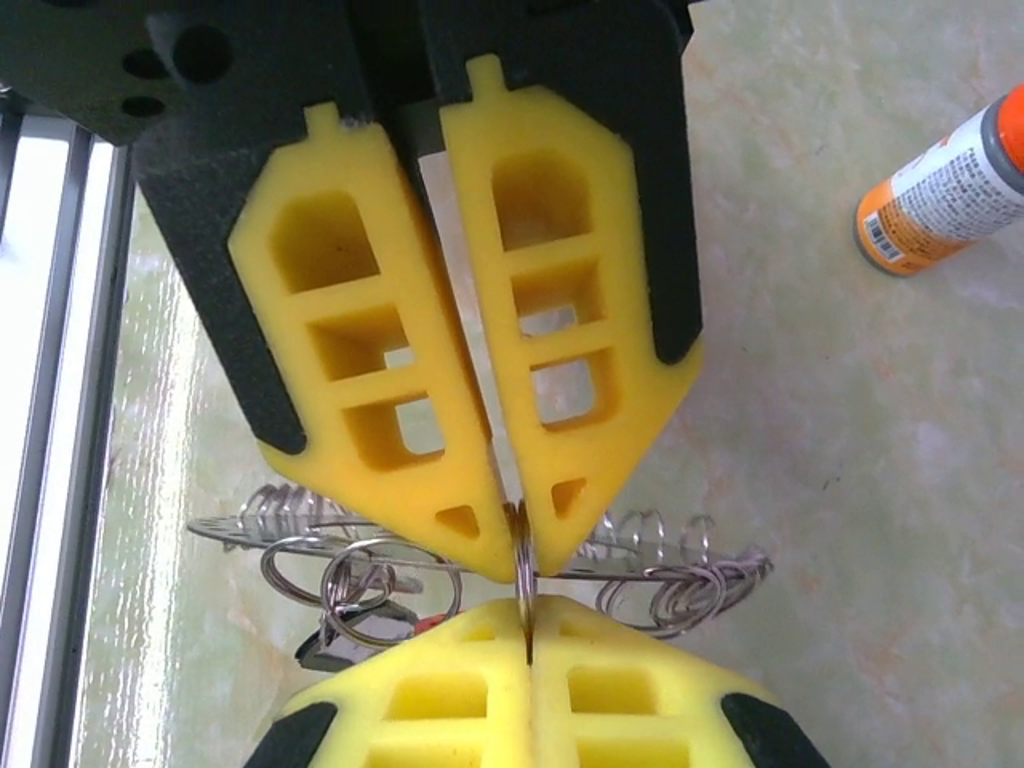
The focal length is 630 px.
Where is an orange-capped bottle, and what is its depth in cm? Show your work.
Position in the image: (957, 192)
Edge pixels: (929, 150), (990, 234)
Size in the image = √((990 - 929)² + (234 - 150)²) = 104 px
Real size ≈ 4.9 cm
Distance = focal length · real size / size in the image = 630 · 4.9 / 104 = 29.7 cm
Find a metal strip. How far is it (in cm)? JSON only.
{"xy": [69, 215], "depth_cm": 27.5}
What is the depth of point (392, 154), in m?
0.07
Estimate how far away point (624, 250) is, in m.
0.07
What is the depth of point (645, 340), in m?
0.07
